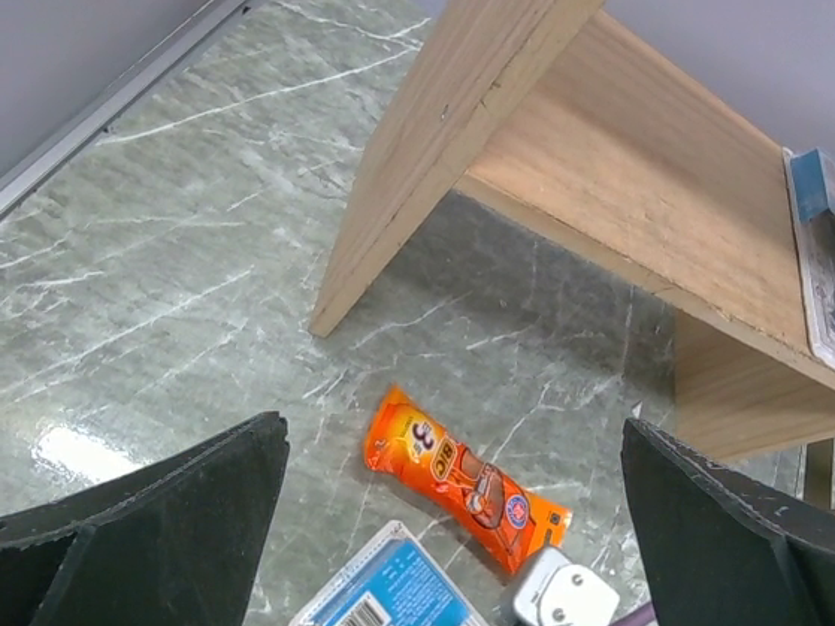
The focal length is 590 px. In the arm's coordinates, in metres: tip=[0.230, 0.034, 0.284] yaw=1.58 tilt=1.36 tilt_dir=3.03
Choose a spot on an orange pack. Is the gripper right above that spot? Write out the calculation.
Orange pack: pixel (410, 445)
Spot straight below the gripper: (240, 549)
Gap right in the image ≈ 0.094 m
Gap up in the image ≈ 0.074 m
Image right, in the arm's axes = (cos(yaw), sin(yaw)) = (cos(1.58), sin(1.58)) = (-0.009, 1.000)
Image up, in the arm's axes = (-sin(yaw), cos(yaw)) = (-1.000, -0.009)
Move = gap right × image right + gap up × image up = 0.094 × (-0.009, 1.000) + 0.074 × (-1.000, -0.009) = (-0.075, 0.093) m
Target = tip + move = (0.230, 0.034) + (-0.075, 0.093) = (0.155, 0.127) m
Distance to move = √((-0.075)² + 0.093²) = 0.119 m
Lined up (within 0.02 m)? 0.119 ≥ 0.02, so no
